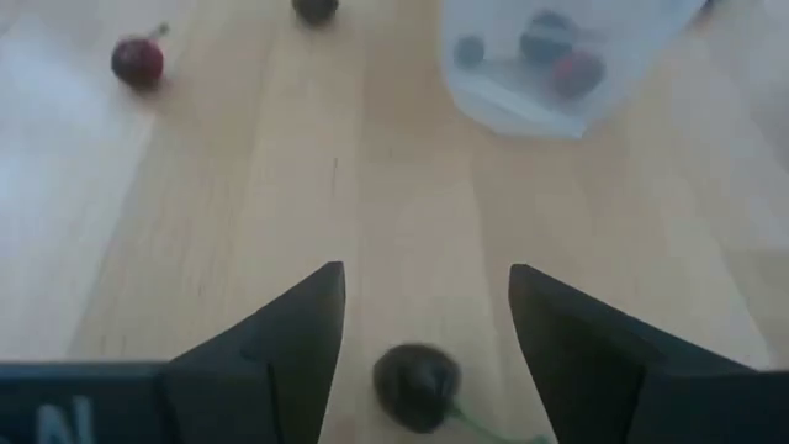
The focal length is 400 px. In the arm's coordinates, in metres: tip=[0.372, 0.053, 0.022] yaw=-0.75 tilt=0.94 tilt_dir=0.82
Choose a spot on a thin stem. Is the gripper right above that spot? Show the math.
Thin stem: at (475, 423)
Spot straight below the gripper: (424, 335)
Gap right in the image ≈ 0.015 m
Gap up in the image ≈ -0.028 m
Image right, in the arm's axes = (cos(yaw), sin(yaw)) = (cos(-0.75), sin(-0.75)) = (0.732, -0.682)
Image up, in the arm's axes = (-sin(yaw), cos(yaw)) = (0.682, 0.732)
Move = gap right × image right + gap up × image up = 0.015 × (0.732, -0.682) + (-0.028) × (0.682, 0.732) = (-0.008, -0.031) m
Target = tip + move = (0.372, 0.053) + (-0.008, -0.031) = (0.364, 0.022) m
Distance to move = √((-0.008)² + (-0.031)²) = 0.032 m
Lined up (within 0.02 m)? 0.032 ≥ 0.02, so no
